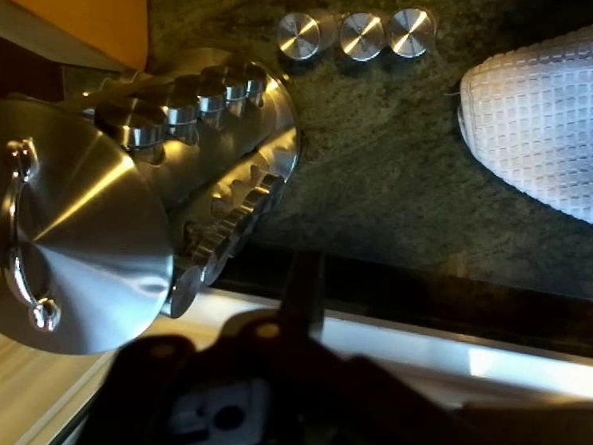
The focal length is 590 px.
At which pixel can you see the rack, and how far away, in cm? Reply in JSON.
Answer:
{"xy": [107, 200], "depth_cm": 38.7}

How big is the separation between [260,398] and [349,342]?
59.6 cm

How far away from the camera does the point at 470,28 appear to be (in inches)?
23.56

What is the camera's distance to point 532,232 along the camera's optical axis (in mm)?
664

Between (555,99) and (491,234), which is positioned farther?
(491,234)

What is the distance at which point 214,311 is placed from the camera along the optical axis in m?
0.750

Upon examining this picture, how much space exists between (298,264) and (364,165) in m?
0.550

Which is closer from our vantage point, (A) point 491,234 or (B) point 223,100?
(B) point 223,100

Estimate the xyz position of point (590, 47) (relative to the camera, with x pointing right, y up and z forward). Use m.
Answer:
(0.273, 0.163, 0.515)

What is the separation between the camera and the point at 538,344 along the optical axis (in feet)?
2.307

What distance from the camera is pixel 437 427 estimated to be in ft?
0.263

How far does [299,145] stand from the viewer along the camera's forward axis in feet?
2.288

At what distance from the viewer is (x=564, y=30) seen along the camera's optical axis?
22.61 inches

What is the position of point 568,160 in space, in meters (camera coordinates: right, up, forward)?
(0.280, 0.064, 0.575)

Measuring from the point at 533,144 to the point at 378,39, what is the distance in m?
0.192

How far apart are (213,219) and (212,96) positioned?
0.101 m

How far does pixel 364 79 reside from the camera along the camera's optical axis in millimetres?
648

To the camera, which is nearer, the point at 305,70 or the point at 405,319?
the point at 305,70
